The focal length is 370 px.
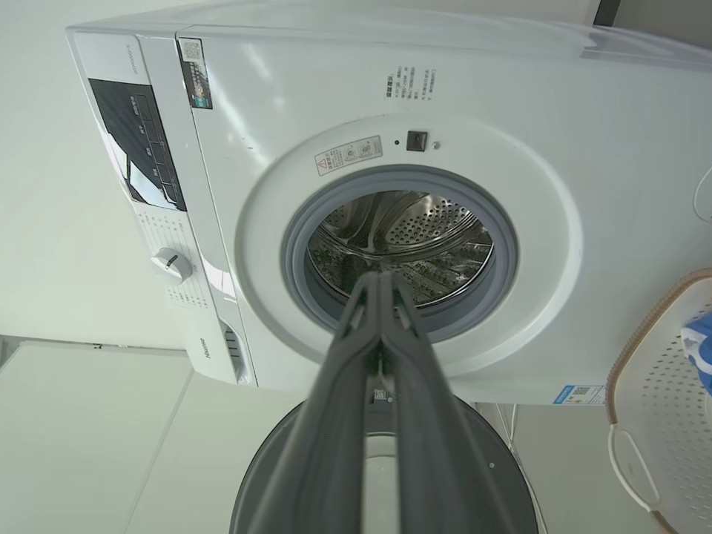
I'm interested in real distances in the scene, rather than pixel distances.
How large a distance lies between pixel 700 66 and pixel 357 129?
353 mm

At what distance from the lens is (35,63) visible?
0.769 m

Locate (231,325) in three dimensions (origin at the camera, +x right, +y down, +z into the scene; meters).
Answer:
(-0.208, 0.098, 0.618)

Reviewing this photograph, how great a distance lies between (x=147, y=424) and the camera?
3.435 feet

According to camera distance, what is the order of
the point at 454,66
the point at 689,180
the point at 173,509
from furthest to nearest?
the point at 173,509
the point at 689,180
the point at 454,66

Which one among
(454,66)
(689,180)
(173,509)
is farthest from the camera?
(173,509)

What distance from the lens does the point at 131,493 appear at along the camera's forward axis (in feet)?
2.948

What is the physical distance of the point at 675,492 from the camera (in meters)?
0.443

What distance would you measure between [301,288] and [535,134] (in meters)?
0.378

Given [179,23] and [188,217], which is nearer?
[179,23]

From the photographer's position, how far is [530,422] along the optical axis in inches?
44.48

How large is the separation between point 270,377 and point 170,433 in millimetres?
536

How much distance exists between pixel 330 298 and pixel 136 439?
0.784m

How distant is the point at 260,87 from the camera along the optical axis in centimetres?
36.9

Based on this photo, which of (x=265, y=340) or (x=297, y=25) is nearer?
(x=297, y=25)

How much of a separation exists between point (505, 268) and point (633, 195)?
0.179 m

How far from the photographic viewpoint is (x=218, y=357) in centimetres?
68.0

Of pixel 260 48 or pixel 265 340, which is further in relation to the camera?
pixel 265 340

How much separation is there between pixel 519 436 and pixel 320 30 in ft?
4.300

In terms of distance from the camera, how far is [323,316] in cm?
61.2

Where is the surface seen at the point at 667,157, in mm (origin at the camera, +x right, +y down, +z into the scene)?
(352, -124, 386)

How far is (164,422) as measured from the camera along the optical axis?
1.051m

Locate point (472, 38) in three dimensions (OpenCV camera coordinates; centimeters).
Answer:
(11.8, -23.2, 36.1)
